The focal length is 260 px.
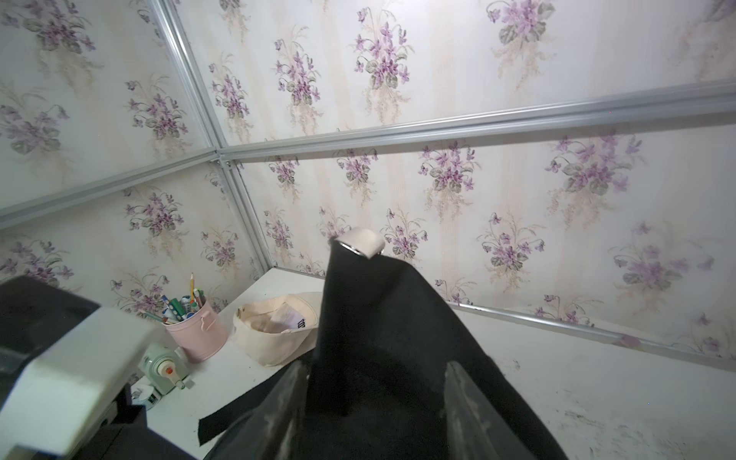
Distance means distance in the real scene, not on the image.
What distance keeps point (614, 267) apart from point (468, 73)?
417 millimetres

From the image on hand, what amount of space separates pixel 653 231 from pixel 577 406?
289mm

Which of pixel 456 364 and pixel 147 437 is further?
pixel 147 437

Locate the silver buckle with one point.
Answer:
[360,243]

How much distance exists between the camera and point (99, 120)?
0.559 meters

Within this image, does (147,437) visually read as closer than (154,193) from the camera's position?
Yes

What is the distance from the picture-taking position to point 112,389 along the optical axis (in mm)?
86

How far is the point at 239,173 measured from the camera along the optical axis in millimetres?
807

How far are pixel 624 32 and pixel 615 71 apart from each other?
42mm

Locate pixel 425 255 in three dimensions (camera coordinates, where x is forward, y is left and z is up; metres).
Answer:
(0.640, -0.138, -0.061)

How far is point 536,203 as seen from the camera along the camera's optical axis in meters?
0.482

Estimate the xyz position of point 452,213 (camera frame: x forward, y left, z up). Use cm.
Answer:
(56.6, -18.0, 3.0)

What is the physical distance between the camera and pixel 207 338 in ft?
1.964

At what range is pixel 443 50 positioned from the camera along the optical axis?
17.37 inches

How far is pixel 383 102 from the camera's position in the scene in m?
0.524

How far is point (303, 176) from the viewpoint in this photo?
0.705m

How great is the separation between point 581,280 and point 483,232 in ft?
0.646
